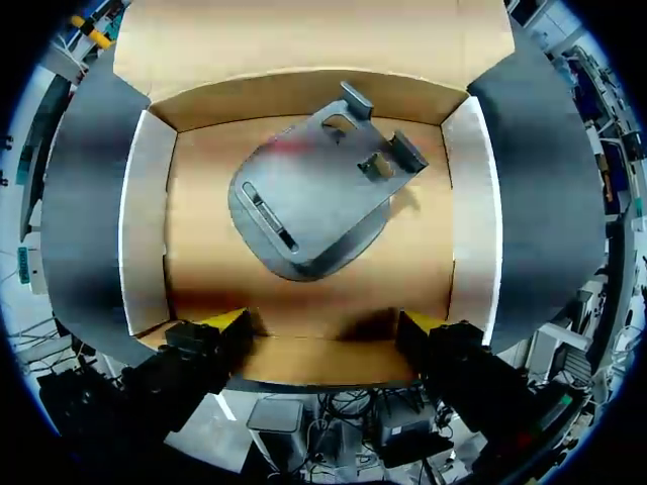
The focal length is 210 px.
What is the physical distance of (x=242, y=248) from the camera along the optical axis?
110 mm

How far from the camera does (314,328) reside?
11.0cm

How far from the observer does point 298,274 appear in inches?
4.22

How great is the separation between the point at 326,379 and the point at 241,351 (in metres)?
0.042

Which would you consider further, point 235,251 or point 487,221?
point 235,251

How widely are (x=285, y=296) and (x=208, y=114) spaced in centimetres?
11.7

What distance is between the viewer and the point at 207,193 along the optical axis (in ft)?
0.361

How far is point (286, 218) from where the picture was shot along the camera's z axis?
86 mm

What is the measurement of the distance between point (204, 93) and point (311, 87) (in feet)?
0.187

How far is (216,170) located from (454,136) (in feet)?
0.456

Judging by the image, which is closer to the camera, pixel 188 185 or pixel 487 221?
pixel 487 221

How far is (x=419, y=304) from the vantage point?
108 millimetres

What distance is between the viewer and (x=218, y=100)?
0.088 meters

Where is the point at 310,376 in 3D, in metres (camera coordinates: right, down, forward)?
(-0.006, 0.060, 0.078)

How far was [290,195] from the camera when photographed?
0.282ft

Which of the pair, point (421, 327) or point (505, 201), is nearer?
point (421, 327)

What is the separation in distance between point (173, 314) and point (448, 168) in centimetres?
19.8

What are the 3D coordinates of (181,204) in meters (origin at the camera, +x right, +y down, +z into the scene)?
(-0.090, -0.020, 0.110)

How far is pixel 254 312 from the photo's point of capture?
110 mm

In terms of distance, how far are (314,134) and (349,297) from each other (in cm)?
8.2

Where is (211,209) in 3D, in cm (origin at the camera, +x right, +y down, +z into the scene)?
(-6.5, -1.6, 11.0)
